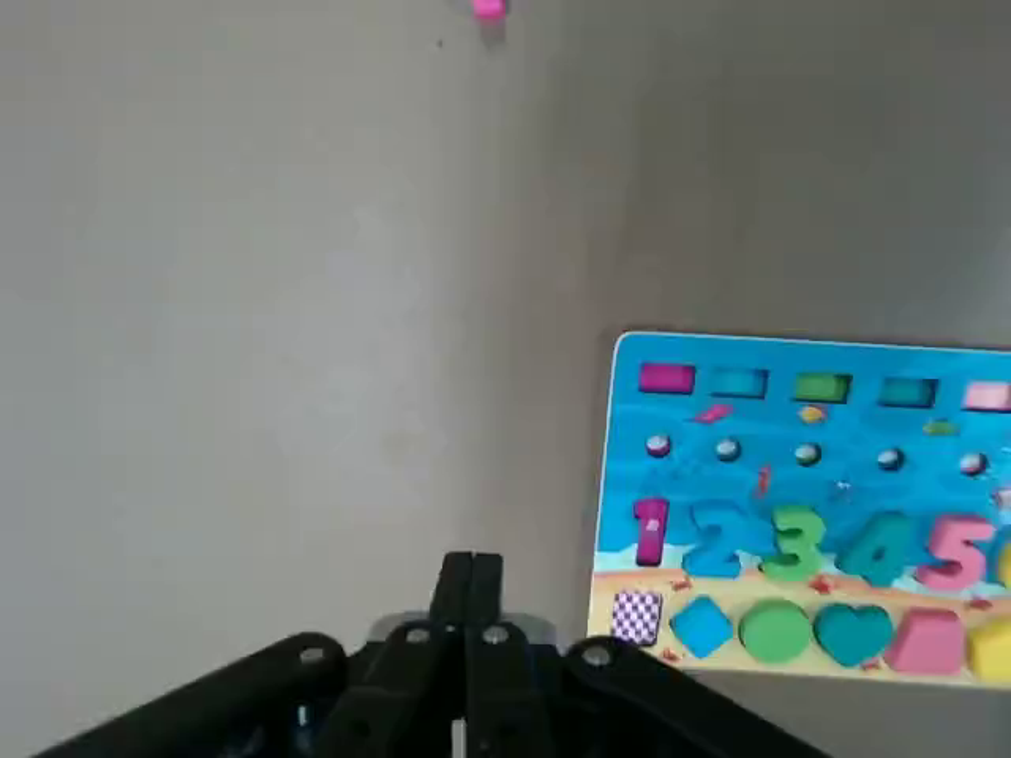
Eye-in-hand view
To place the pink block at column 928, row 646 at the printed pink fish at column 717, row 411, which direction across the image would it travel, left or right?
Options: right | left
Answer: left
What is the camera-frame offset (left/right, up/down, forward/back) of the board at column 806, row 504 relative to the green circle at column 777, row 635?
Options: 1 cm right, 7 cm down, 2 cm back | 1 cm right, 7 cm up, 2 cm back
Answer: 1 cm right, 7 cm up, 2 cm back
Is the green circle at column 777, row 635 broader than 2.1 cm?
Options: No | Yes
Answer: Yes
Given the board at column 806, row 504, is the pink block at column 928, row 646 down or up from it in the picture?
Options: up | down
Answer: down
Relative to the photo, should the green circle at column 777, row 635 be pushed down or up so it arrives at the printed pink fish at column 717, row 411?
Options: down | up
Answer: up
Is the pink block at column 928, row 646 too wide to grasp if the fingers open to 2 cm?
Options: No | Yes
Answer: Yes
